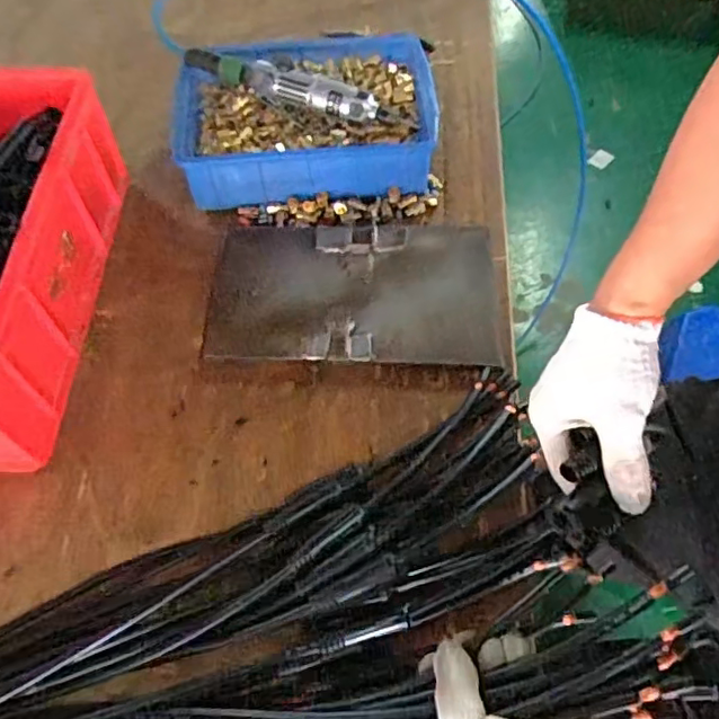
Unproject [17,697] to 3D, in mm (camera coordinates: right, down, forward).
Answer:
(-255, 251, 488)

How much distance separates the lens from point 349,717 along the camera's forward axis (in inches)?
17.32

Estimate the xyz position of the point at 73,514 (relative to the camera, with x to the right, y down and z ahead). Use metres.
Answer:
(-0.255, 0.138, 0.585)

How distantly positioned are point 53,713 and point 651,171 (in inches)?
71.89

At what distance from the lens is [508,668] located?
16.63 inches

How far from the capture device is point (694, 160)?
0.413 meters

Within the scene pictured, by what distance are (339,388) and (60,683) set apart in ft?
1.099

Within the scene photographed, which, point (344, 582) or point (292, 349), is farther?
point (292, 349)

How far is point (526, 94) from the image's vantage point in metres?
1.924

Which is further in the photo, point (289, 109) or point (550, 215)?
point (550, 215)

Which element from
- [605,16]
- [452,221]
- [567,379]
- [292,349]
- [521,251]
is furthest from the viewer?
[605,16]

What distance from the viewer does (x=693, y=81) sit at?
1.931m

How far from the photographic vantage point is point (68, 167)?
652mm

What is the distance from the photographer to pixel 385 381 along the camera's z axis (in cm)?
64.7

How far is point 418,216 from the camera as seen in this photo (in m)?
0.753

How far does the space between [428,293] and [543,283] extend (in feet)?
3.299

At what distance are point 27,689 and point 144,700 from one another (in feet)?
0.291

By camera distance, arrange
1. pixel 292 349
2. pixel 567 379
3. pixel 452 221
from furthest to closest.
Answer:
pixel 452 221, pixel 292 349, pixel 567 379

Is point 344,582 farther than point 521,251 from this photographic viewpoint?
No

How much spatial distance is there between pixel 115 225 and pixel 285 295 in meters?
0.243

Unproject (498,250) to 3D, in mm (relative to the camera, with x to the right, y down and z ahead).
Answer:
(156, -122, 735)

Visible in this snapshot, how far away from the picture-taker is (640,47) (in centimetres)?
199.0

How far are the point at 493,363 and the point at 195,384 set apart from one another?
11.61 inches
